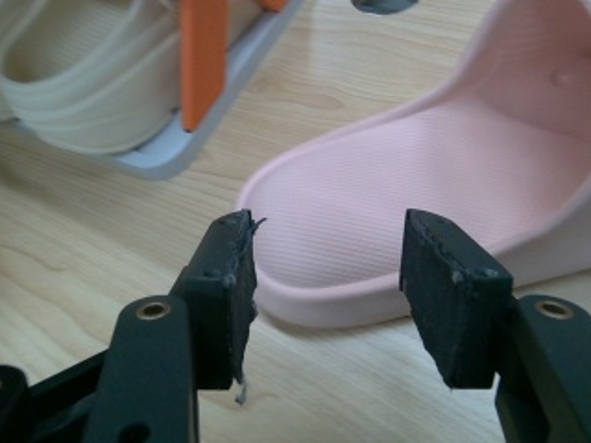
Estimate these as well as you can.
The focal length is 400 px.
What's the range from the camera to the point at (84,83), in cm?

Around 19.4 cm

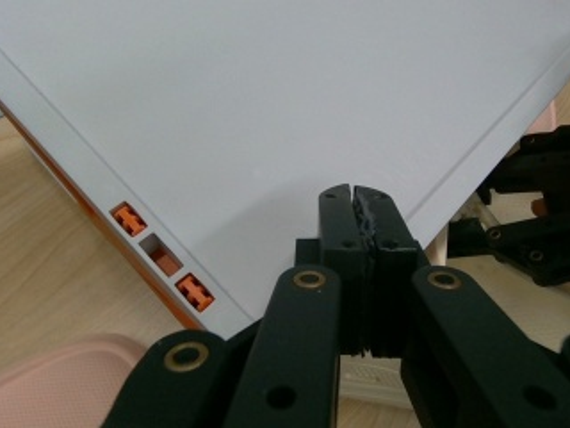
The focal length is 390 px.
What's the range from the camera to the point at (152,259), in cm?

Around 10.4 cm

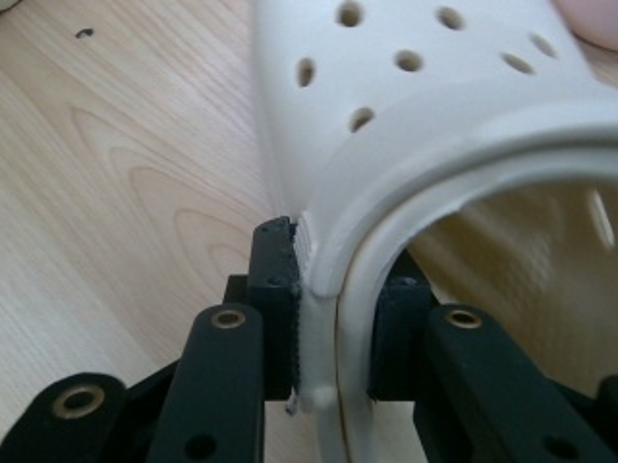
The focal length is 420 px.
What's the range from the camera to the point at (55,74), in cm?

Around 19.5 cm

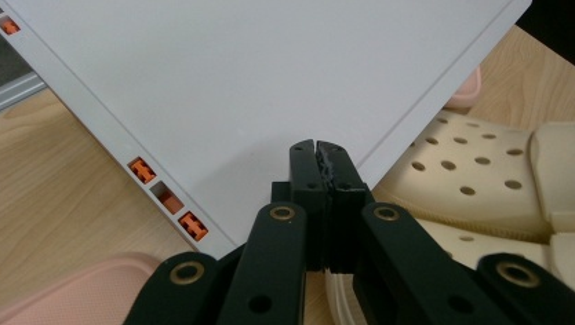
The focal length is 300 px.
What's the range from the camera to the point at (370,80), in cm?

Around 13.5 cm

